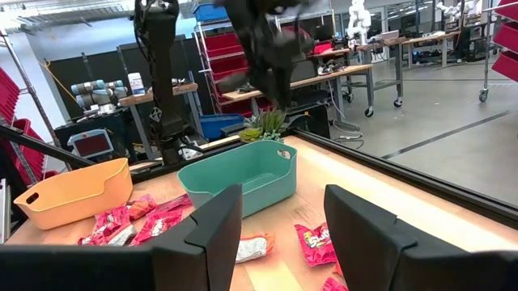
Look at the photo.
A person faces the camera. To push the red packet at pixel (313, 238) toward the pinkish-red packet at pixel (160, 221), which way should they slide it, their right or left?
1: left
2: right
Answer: 2: right
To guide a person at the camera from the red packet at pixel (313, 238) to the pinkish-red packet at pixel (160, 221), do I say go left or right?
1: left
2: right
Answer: 1: left
